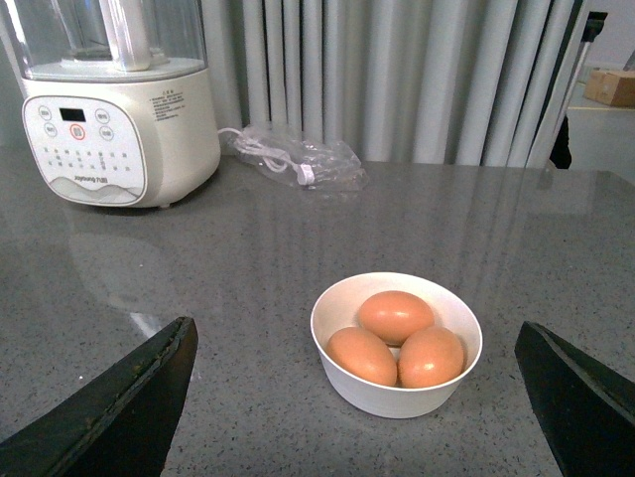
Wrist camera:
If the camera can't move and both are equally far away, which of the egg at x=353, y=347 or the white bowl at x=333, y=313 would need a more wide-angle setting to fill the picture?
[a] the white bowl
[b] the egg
a
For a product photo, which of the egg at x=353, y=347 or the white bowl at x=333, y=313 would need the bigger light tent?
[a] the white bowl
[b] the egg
a
